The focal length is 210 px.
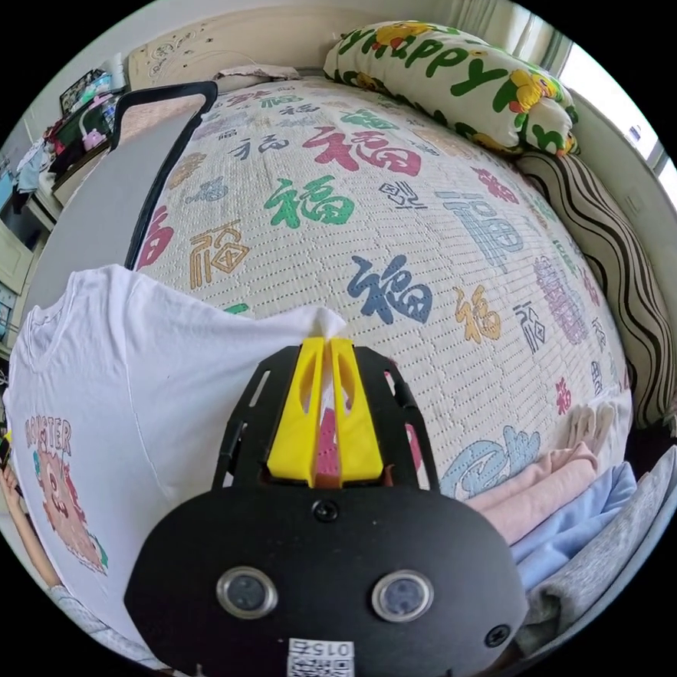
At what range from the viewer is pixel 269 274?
25.6 cm

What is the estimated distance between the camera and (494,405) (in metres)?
0.239

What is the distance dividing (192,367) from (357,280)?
0.739ft

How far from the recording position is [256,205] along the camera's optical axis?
0.293 metres

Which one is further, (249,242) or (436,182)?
(436,182)

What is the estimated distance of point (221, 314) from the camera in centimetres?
23.1

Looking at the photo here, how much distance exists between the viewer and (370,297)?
25.8 cm

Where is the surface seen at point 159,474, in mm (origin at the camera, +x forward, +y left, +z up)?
(165, 209, -159)

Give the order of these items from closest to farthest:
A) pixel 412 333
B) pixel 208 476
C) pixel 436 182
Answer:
pixel 208 476 → pixel 412 333 → pixel 436 182

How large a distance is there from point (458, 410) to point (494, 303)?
181mm

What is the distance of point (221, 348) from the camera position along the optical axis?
220 millimetres

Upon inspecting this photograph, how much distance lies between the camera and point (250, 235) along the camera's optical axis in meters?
0.274

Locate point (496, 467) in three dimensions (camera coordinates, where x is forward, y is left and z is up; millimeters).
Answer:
(215, -217, -172)

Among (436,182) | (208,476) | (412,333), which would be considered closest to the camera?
(208,476)

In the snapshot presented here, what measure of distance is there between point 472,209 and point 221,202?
0.492m

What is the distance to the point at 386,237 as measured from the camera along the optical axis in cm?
29.4

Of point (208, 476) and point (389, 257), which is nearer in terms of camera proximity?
point (208, 476)

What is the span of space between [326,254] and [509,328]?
0.297 meters

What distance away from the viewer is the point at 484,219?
0.356 meters

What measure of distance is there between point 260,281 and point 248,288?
0.018 metres

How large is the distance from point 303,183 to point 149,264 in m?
0.290

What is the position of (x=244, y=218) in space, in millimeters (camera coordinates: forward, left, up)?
(284, 144, 187)
